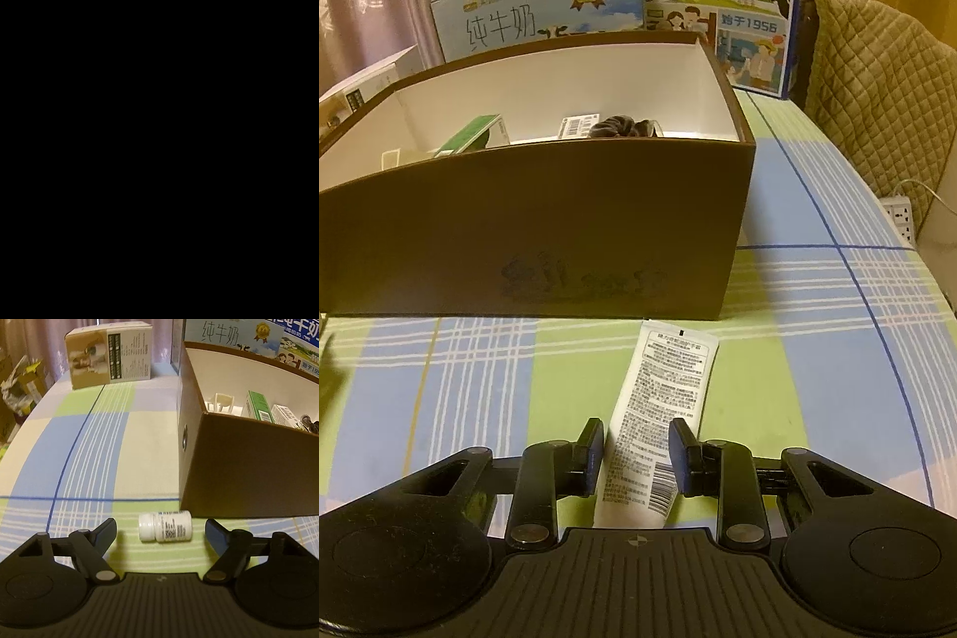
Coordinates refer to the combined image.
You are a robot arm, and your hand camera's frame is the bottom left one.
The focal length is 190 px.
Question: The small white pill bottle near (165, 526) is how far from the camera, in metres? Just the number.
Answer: 0.161

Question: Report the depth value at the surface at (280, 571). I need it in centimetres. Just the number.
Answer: 5.5

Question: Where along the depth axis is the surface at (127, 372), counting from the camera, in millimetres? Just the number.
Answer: 370

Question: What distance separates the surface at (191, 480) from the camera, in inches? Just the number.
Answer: 5.7

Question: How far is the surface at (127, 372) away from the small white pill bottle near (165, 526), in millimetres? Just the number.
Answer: 355

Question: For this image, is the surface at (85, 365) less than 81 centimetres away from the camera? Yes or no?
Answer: Yes

